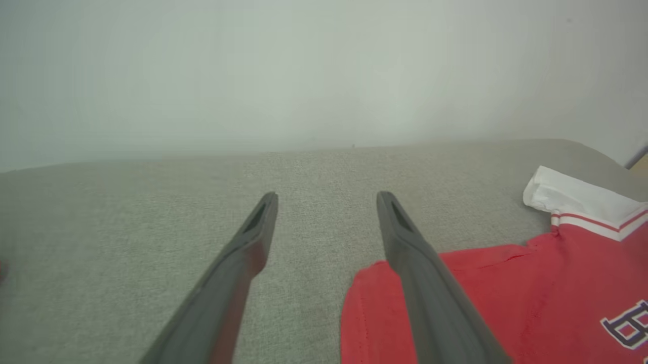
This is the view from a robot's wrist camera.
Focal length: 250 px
Q: How much distance separates the camera from point (569, 100)?
A: 613 mm
Q: Could you estimate how much farther point (271, 117) is from the camera than point (148, 37)?
A: 122 mm
Q: Need depth of point (204, 167) from the camera.
A: 290 mm
